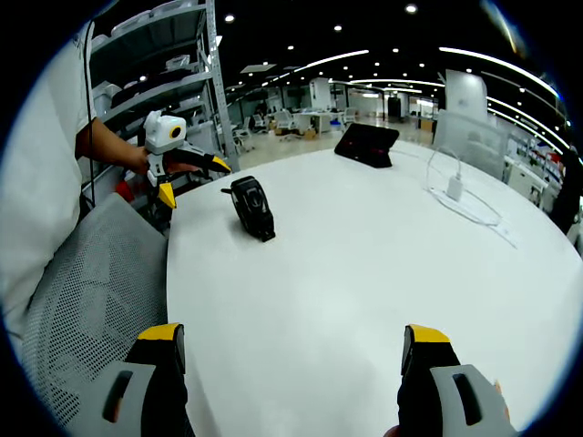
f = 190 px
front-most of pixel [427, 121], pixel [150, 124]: Pixel [150, 124]
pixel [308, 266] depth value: 249 millimeters
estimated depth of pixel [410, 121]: 4326 millimeters
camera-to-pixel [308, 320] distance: 187 millimeters
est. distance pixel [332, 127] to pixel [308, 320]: 5031 millimeters
